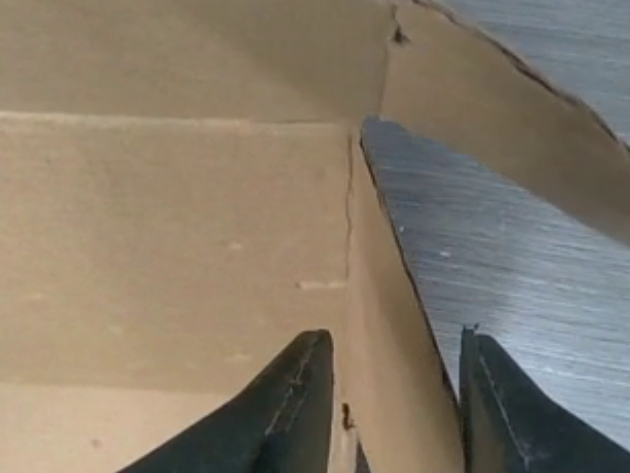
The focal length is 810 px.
Pixel (620, 455) sits 8 centimetres from the camera.
Pixel (600, 21) sits 32 centimetres from the camera.
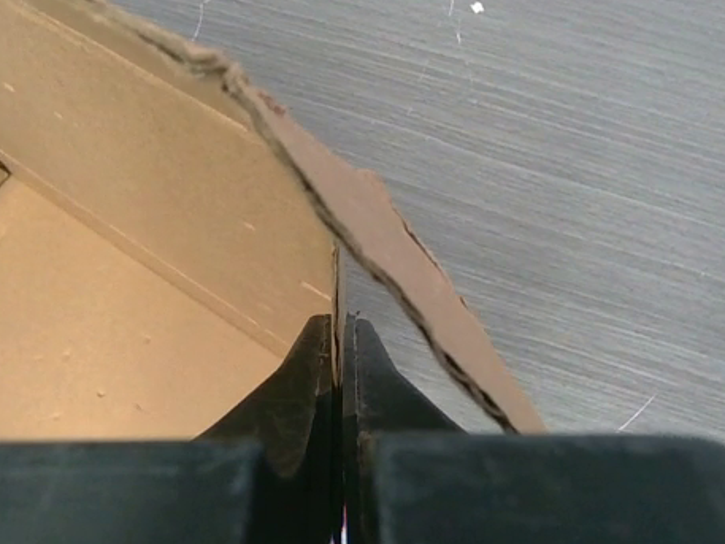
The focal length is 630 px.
Pixel (624, 153) sits 37 centimetres from the camera.
Pixel (314, 435) sits 8 centimetres from the camera.
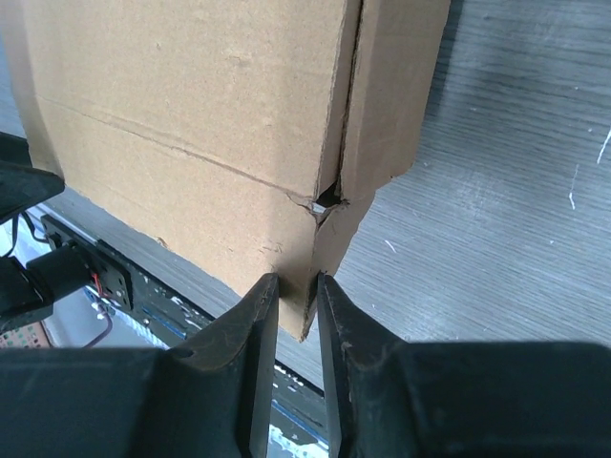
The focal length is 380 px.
Pixel (49, 205) sits 53 centimetres from the camera.
Pixel (167, 271) sits 41 centimetres from the camera.
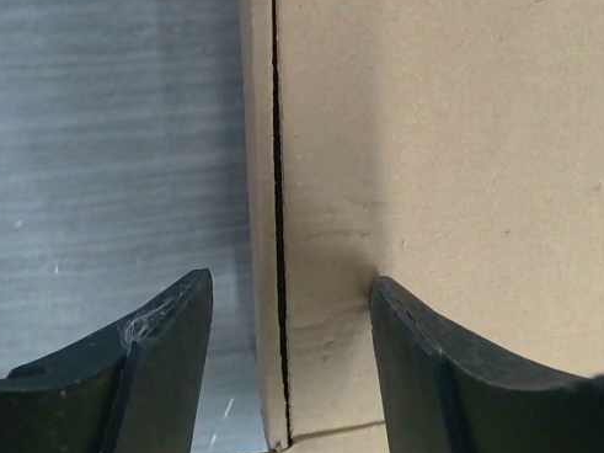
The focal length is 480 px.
Pixel (314, 297) sits 15 centimetres from the camera.
Pixel (14, 206) sits 18 centimetres from the camera.
